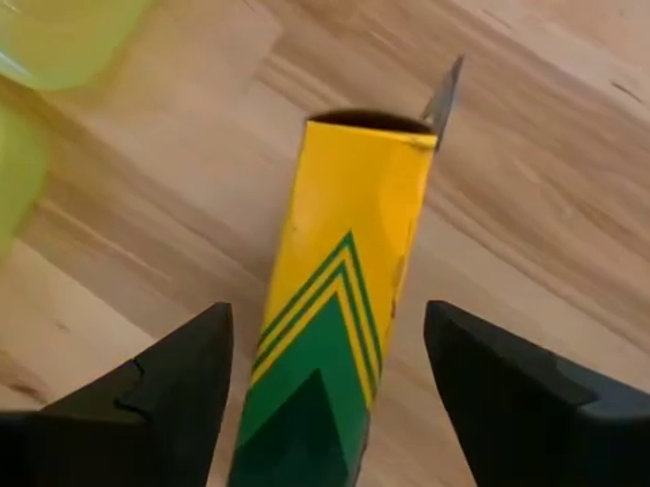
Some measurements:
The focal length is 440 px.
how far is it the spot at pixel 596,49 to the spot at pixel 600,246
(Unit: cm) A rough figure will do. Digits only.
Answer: 7
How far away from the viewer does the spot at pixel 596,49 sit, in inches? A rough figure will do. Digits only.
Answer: 6
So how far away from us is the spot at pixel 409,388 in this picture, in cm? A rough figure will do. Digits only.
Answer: 16
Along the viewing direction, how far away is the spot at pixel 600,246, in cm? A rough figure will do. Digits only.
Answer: 16
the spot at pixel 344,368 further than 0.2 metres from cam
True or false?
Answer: False.
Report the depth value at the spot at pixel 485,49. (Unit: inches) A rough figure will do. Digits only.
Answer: 6
